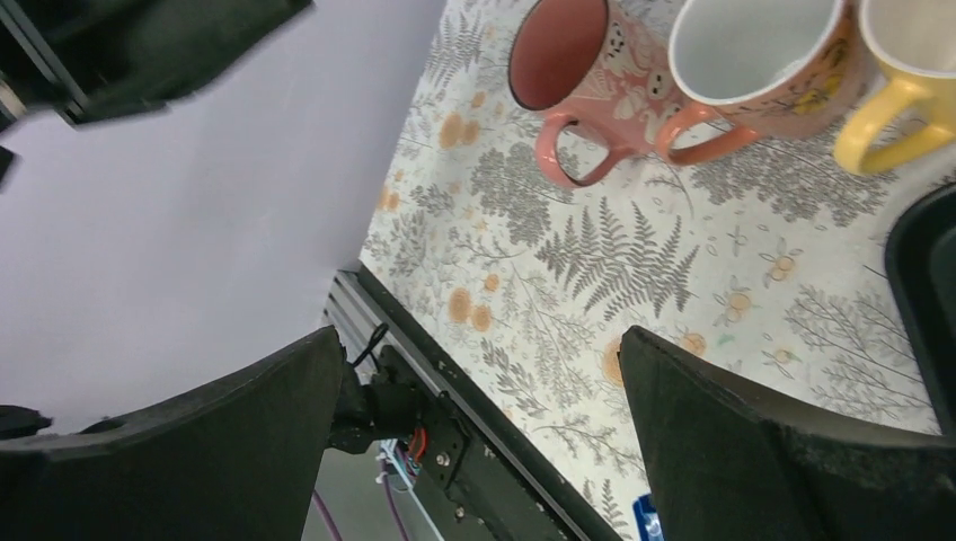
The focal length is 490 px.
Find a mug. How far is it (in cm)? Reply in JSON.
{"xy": [768, 55], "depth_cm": 30.9}
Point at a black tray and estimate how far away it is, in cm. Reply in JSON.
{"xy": [921, 242], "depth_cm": 25.0}
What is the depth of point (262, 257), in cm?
71.5
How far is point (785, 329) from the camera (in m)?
0.301
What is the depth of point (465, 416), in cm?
51.3
